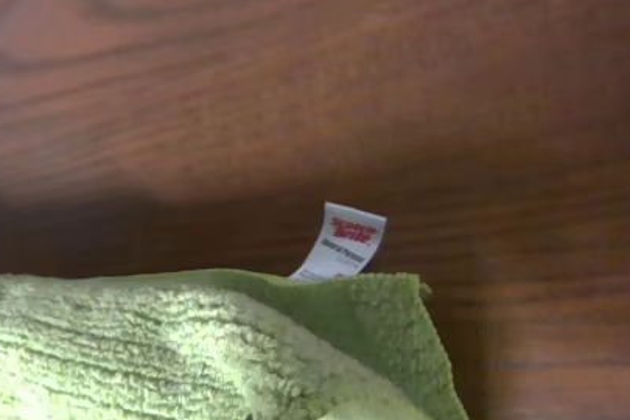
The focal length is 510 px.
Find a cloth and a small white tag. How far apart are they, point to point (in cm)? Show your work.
Cloth: pixel (56, 395), depth ≈ 17.5 cm
Small white tag: pixel (350, 234), depth ≈ 17.5 cm
Offset in the image plane ≈ 11.7 cm
Depth offset = 17.5 − 17.5 = 0.0 cm
Total distance = √(offset in the image plane² + depth offset²) = √(11.7² + 0.0²) = 11.7 cm
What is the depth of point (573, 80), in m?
0.147
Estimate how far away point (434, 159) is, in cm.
16.3
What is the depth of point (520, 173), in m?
0.152
